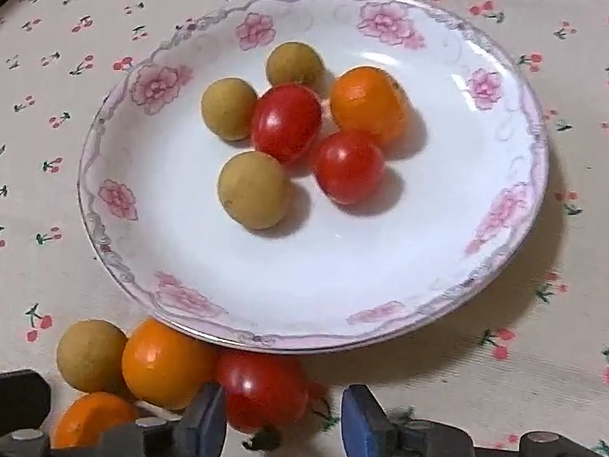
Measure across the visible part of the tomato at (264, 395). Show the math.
Physical size ≈ 2.5 cm
Edges: (264, 355), (264, 430)
Apparent size = 430 − 355 = 75 px
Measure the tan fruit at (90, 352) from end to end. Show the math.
Physical size ≈ 2.7 cm
Edges: (90, 319), (92, 393)
Apparent size = √((92 − 90)² + (393 − 319)²) = 74 px
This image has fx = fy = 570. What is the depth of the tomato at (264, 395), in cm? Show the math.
Distance from the camera = focal length × physical size ÷ apparent size = 570 × 2.5 ÷ 75 = 19.0 cm
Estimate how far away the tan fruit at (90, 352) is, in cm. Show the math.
Distance from the camera = focal length × physical size ÷ apparent size = 570 × 2.7 ÷ 74 = 20.8 cm
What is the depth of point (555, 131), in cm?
23.8
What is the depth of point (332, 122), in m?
0.247
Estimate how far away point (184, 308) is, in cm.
19.3
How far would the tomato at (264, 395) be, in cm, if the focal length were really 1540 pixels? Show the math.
Distance from the camera = focal length × physical size ÷ apparent size = 1540 × 2.5 ÷ 75 = 51.3 cm
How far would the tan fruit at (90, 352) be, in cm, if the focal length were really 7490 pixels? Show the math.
Distance from the camera = focal length × physical size ÷ apparent size = 7490 × 2.7 ÷ 74 = 273.3 cm
